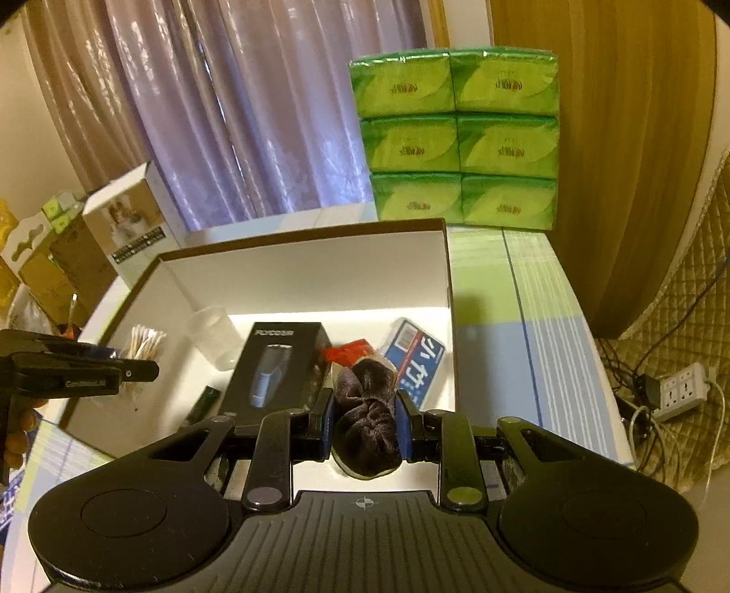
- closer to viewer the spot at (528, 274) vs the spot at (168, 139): The spot at (528, 274).
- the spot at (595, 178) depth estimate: 45 centimeters.
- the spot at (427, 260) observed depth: 32 centimeters.
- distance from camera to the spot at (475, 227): 45 centimeters.
